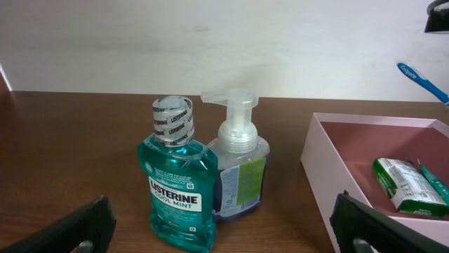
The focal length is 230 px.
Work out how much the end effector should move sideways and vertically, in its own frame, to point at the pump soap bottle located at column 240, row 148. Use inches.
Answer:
The in-plane displacement from the gripper axis to the pump soap bottle located at column 240, row 148 amounts to 1 in to the right and 2 in down.
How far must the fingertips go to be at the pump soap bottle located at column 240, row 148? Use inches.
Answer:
5 in in a straight line.
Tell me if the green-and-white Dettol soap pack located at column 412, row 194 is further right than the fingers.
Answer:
yes
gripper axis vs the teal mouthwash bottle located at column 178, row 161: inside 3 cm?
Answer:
no
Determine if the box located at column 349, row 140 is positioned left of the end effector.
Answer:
no
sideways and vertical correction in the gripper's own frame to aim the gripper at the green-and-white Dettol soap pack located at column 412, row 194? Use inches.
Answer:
The sideways and vertical offset from the gripper's axis to the green-and-white Dettol soap pack located at column 412, row 194 is 10 in to the right and 5 in down.
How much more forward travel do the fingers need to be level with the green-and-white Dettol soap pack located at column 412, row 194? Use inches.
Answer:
The green-and-white Dettol soap pack located at column 412, row 194: 6 in.
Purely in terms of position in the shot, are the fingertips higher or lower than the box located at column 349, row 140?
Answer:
The fingertips are lower in the shot.
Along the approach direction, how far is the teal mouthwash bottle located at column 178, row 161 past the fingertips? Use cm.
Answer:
8 cm more.
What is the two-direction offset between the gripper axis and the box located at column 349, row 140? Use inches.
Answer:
The sideways and vertical offset from the gripper's axis to the box located at column 349, row 140 is 8 in to the right and 4 in down.
